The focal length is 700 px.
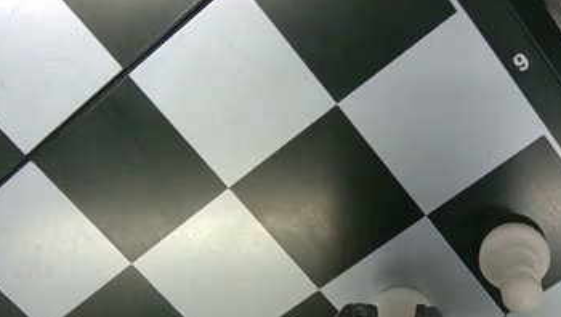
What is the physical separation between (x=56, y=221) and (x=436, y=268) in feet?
0.29

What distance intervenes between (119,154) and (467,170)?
0.252ft

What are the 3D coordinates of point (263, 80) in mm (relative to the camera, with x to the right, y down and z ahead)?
(-3, -16, 152)

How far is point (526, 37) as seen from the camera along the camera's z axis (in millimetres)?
138

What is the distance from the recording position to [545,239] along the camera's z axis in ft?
0.48

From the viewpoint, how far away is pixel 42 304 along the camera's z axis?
0.18m

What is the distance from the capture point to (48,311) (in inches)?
7.11

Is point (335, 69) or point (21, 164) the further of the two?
point (21, 164)

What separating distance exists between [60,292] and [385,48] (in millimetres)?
98

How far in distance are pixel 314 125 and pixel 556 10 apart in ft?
0.18

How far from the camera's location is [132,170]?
0.17m

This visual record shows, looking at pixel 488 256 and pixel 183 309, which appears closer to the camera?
pixel 488 256

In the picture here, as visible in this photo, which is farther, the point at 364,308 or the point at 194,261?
the point at 194,261

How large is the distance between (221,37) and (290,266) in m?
0.05

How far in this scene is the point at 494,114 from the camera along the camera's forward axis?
14.3 centimetres

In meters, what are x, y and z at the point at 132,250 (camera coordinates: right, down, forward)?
(-0.034, 0.022, 0.171)

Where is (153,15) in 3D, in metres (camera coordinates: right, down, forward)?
(-0.025, -0.029, 0.154)

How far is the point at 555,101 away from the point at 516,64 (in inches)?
0.45

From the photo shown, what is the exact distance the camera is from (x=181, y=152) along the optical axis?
0.16 m

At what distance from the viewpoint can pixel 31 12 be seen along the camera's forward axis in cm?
15.9

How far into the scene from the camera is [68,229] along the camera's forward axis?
173 millimetres
